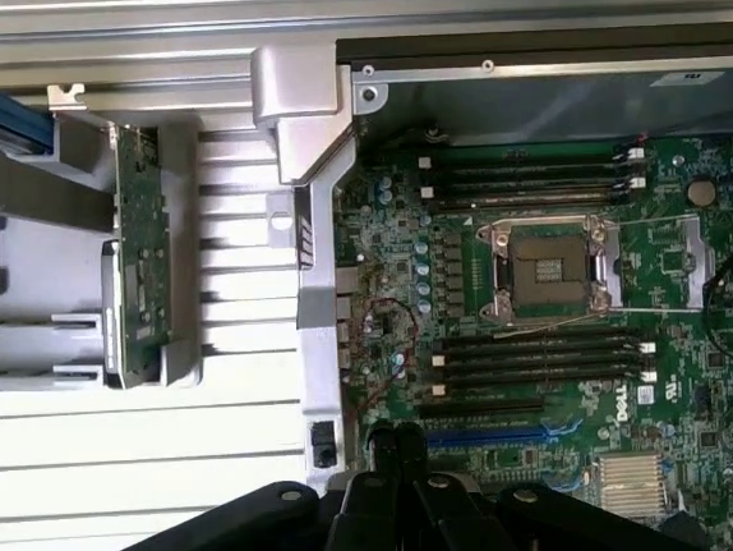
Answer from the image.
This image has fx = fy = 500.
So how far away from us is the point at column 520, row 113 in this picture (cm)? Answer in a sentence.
The image puts the point at column 520, row 113 at a depth of 30.0 cm.

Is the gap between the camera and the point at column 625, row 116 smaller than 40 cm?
Yes.

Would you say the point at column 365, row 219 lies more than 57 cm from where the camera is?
No.

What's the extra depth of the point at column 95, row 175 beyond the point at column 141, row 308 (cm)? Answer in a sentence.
The point at column 95, row 175 is farther from the camera than the point at column 141, row 308 by 5.3 cm.

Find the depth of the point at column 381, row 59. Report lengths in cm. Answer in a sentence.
From the viewpoint of this photo, the point at column 381, row 59 is 21.3 cm away.

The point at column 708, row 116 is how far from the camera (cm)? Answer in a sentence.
The range from the camera to the point at column 708, row 116 is 32.4 cm.

